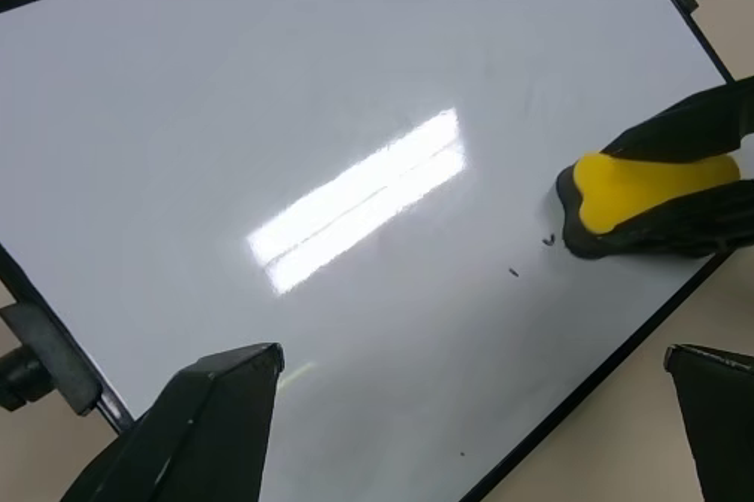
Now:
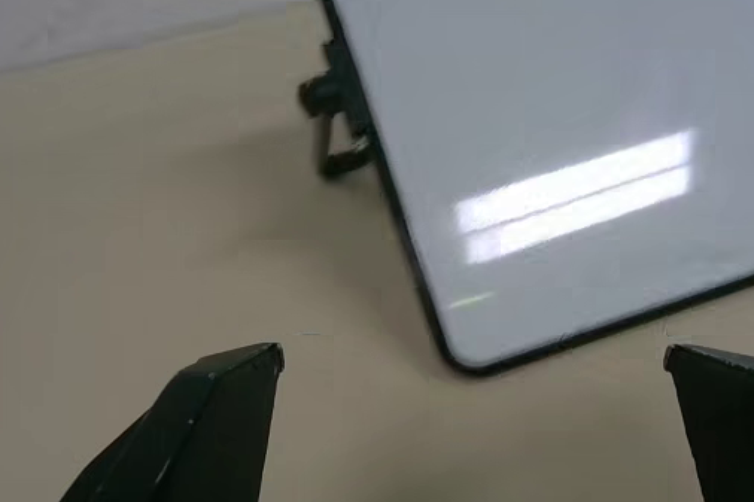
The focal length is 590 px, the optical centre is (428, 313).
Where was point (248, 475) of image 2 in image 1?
on the gripper
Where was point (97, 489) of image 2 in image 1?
on the gripper
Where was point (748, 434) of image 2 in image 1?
on the gripper
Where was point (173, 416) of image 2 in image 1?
on the gripper
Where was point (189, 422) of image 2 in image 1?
on the gripper
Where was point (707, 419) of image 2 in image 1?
on the gripper
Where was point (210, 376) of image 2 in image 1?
on the gripper
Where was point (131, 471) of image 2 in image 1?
on the gripper
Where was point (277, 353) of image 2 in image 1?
on the gripper
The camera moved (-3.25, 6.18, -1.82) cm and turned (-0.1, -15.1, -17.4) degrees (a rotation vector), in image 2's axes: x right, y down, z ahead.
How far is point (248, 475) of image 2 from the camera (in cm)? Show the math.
Match in image 1: it moves with the camera, so can't triangulate
Estimated depth: about 8.4 cm
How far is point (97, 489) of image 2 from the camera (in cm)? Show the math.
Match in image 1: it moves with the camera, so can't triangulate
Estimated depth: about 6.1 cm
